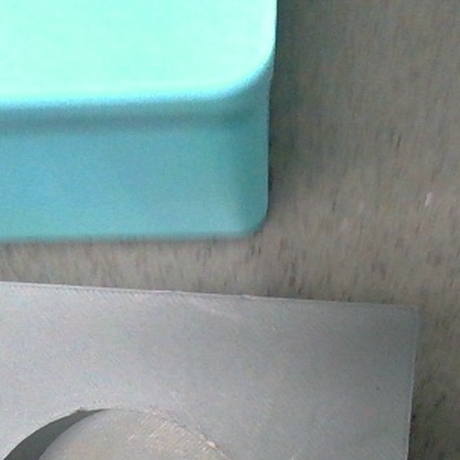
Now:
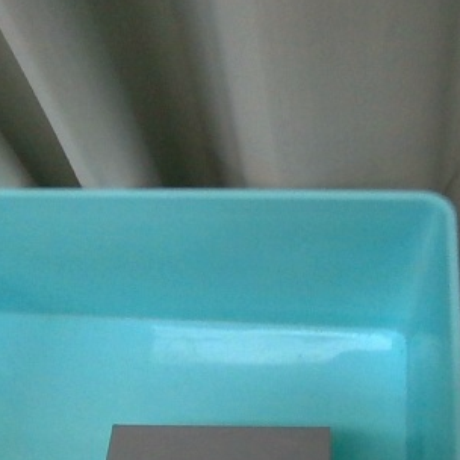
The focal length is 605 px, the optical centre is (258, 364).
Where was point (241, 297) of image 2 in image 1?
out of view
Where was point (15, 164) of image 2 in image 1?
out of view
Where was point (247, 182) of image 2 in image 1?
out of view
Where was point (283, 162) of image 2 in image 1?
out of view
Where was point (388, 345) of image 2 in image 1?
out of view
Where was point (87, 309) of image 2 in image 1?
out of view
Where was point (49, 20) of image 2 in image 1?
out of view
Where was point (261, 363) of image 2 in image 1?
out of view
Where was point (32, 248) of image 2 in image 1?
out of view
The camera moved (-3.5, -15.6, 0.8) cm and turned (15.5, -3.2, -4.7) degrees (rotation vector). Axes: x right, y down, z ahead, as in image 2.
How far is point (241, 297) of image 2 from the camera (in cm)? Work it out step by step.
Match in image 1: out of view, so can't triangulate
Estimated depth: about 33.8 cm
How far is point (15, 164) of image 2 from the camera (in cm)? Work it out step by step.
Match in image 1: out of view, so can't triangulate
Estimated depth: about 30.0 cm
